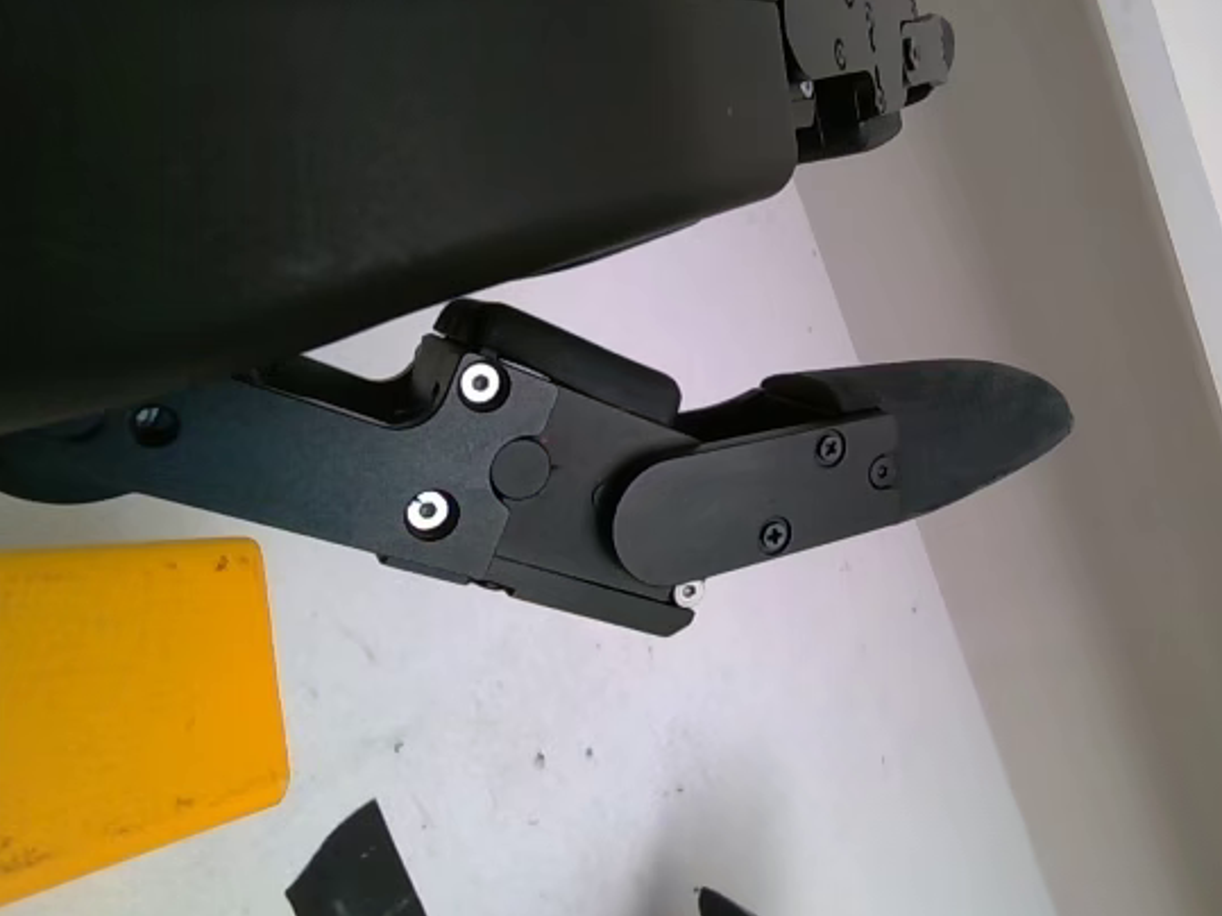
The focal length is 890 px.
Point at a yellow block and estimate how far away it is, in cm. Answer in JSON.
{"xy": [123, 708], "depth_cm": 13.1}
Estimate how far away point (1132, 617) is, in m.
0.642
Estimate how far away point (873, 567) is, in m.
0.608
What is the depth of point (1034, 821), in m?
0.712
